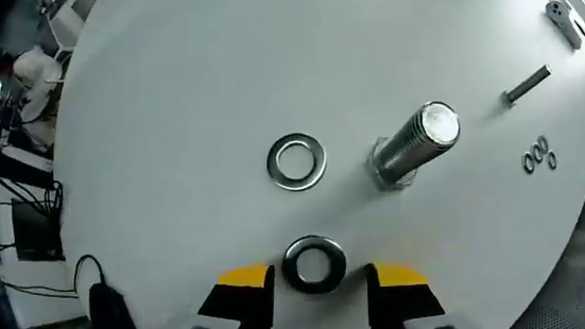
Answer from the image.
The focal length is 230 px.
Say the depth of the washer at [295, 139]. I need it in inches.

around 5.5 in

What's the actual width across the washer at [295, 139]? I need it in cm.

around 3.7 cm

